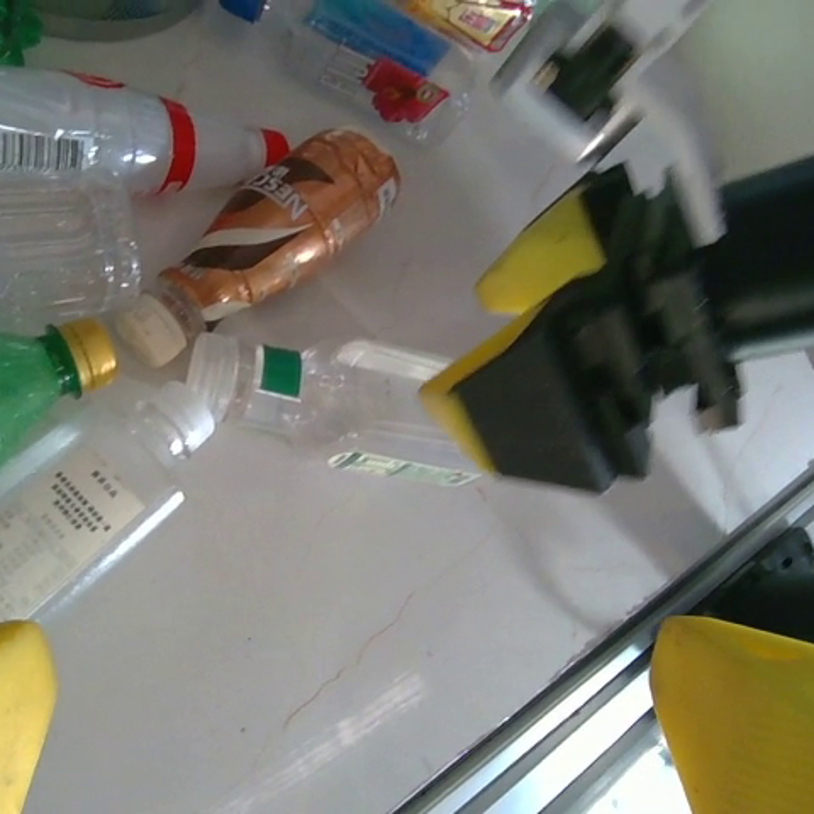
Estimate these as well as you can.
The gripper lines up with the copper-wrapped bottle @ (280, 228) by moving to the left.
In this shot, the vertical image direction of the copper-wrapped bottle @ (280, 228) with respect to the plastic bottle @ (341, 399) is up.
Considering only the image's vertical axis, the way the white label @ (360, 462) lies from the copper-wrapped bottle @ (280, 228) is down.
